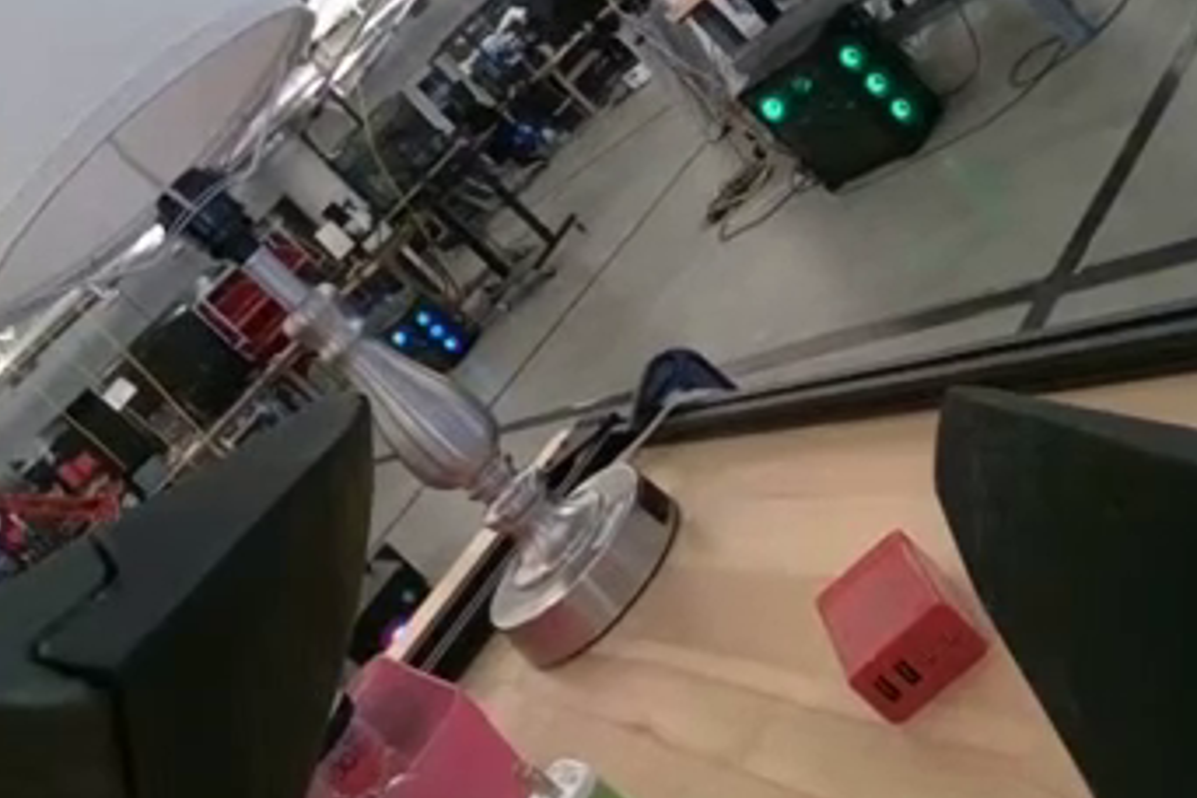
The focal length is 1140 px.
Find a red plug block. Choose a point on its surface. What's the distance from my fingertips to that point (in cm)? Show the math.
Where the fingertips would meet: pixel (676, 444), depth ≈ 10.9 cm
Red plug block: pixel (904, 642), depth ≈ 39.3 cm
Ahead = object depth - fingertip depth = 39.3 - 10.9 = 28.4 cm
Right of the fingertips ≈ 10.7 cm
Down from the fingertips ≈ 11.7 cm
Distance = sqrt(ahead^2 + right^2 + down^2) = sqrt(28.4^2 + 10.7^2 + 11.7^2) = 32.5 cm
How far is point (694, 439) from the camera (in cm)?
74.3
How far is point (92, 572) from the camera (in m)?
0.069
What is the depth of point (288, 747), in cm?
8.3
